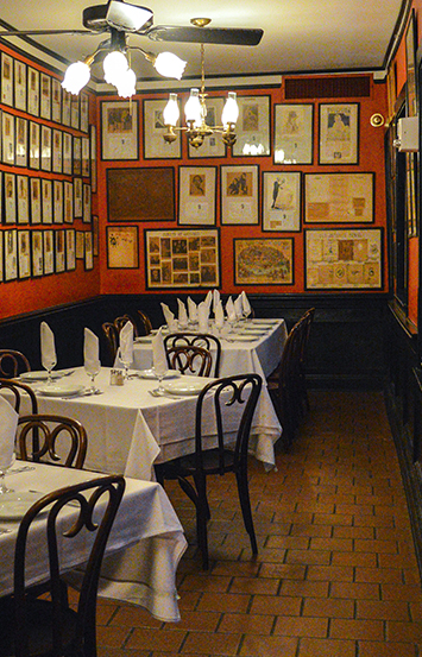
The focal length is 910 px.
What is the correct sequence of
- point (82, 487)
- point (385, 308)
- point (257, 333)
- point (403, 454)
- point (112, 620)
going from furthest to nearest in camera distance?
point (385, 308) > point (257, 333) > point (403, 454) > point (112, 620) > point (82, 487)

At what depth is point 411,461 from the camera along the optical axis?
18.7 ft

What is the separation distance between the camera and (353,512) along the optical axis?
17.3ft

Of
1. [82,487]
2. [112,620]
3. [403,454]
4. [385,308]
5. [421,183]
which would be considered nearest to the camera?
[82,487]

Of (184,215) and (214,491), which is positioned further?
(184,215)

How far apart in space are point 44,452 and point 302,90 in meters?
6.47

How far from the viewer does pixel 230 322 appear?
788 cm

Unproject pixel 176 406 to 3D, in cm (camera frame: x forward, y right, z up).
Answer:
(460, -17, -39)

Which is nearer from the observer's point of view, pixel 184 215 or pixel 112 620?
pixel 112 620

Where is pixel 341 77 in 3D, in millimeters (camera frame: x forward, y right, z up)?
(9265, 1341, 2574)

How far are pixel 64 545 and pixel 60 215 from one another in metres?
6.19

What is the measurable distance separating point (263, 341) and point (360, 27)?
2729 millimetres

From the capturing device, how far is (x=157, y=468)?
4535mm

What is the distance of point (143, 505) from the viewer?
3.05m

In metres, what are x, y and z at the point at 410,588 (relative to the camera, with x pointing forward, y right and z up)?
(4.16, 0.89, -1.16)

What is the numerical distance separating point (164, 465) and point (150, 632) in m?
1.02

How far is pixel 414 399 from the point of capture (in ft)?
18.1

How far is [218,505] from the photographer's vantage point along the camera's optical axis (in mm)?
5439

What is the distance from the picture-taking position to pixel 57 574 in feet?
8.48

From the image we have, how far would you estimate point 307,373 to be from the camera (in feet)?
31.6

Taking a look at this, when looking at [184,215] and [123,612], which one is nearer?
[123,612]

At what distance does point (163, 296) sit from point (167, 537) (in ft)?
22.1

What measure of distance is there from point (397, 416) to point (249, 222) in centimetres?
312
